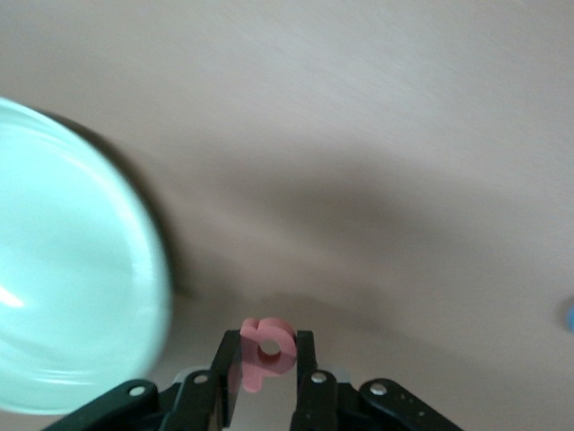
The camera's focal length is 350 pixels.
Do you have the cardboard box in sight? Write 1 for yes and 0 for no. 0
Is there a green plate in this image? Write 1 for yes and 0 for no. 1
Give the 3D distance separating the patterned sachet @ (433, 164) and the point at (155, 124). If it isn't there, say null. null
